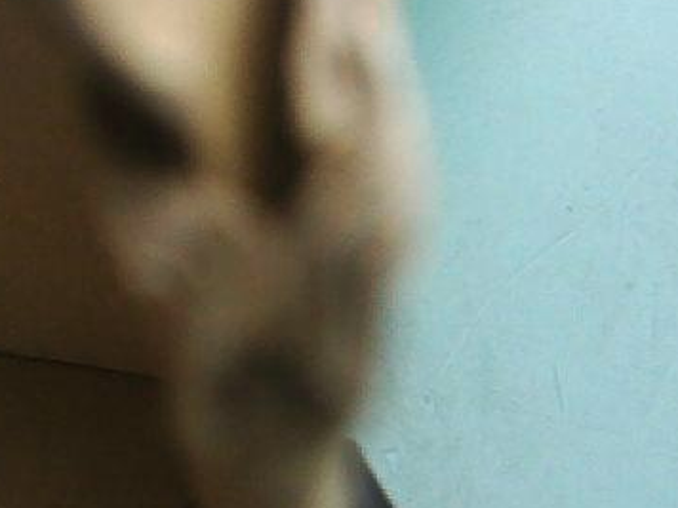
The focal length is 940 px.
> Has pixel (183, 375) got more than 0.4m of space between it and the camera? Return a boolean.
False
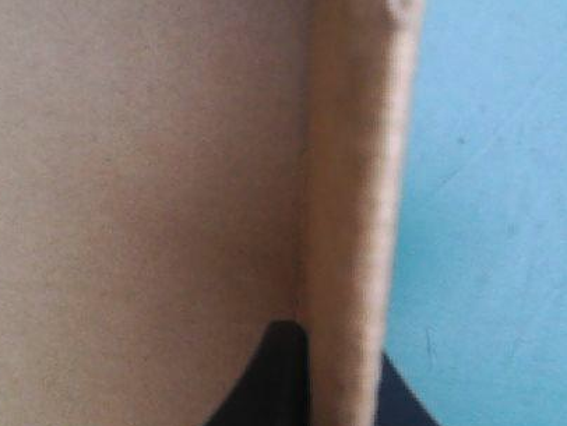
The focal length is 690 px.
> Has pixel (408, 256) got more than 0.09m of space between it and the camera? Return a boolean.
True
